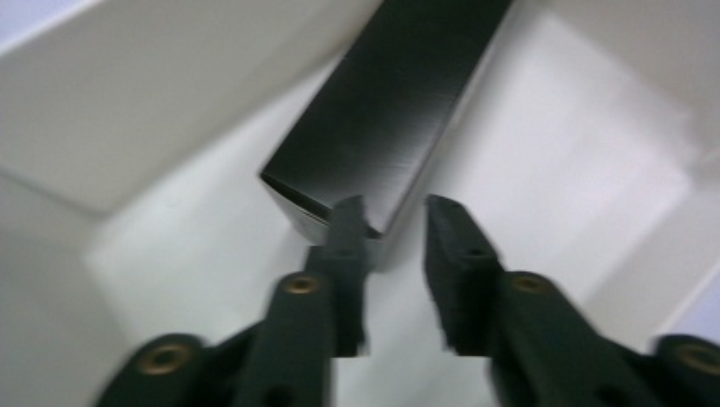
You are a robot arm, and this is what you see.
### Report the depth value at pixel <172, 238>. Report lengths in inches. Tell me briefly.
Maybe 7.0 in.

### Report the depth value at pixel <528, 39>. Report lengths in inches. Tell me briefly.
Maybe 8.1 in.

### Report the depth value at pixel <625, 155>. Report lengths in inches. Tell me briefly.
Maybe 7.2 in.

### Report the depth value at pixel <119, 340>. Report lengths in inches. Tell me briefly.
Maybe 6.1 in.

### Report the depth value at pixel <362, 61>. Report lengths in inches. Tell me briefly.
Maybe 5.3 in.

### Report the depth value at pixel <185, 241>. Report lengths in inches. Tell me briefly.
Maybe 7.0 in.

